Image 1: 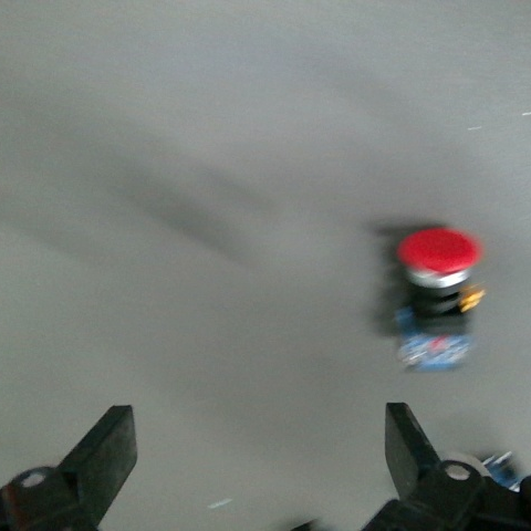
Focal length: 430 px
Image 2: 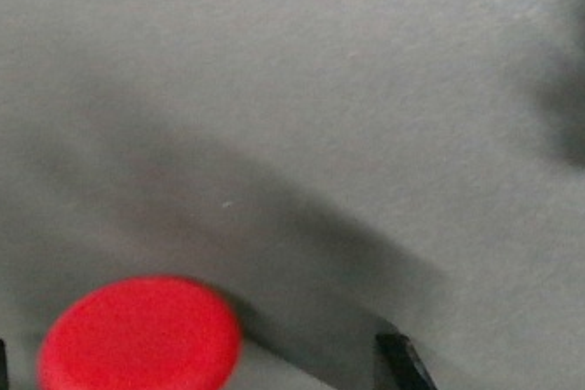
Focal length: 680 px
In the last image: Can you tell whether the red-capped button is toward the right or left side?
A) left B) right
A) left
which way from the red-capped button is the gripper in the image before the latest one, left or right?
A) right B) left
B) left
